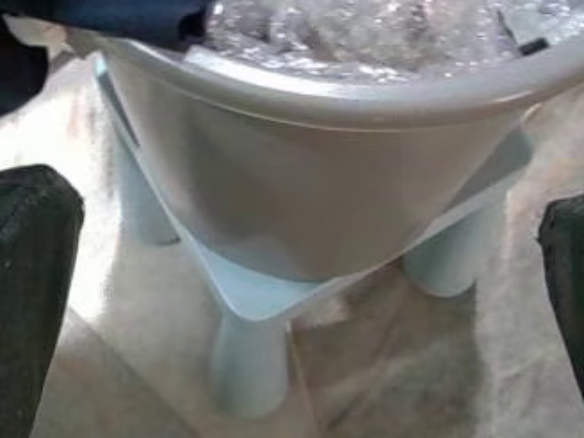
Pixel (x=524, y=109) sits 26 cm from the camera.
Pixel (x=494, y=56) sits 28 cm from the camera.
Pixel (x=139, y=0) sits 25 cm from the camera.
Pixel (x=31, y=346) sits 8 cm from the camera.
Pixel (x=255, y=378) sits 68 cm from the camera.
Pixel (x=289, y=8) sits 27 cm from the camera.
